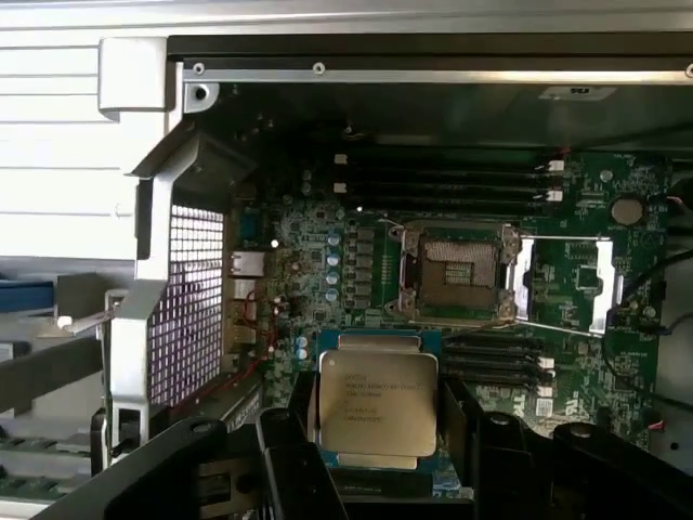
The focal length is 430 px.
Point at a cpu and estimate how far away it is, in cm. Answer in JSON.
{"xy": [378, 404], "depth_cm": 13.4}
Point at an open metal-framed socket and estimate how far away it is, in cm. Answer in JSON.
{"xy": [460, 272], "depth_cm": 31.2}
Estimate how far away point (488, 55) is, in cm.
16.3
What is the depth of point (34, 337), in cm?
36.3
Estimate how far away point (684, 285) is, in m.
0.311
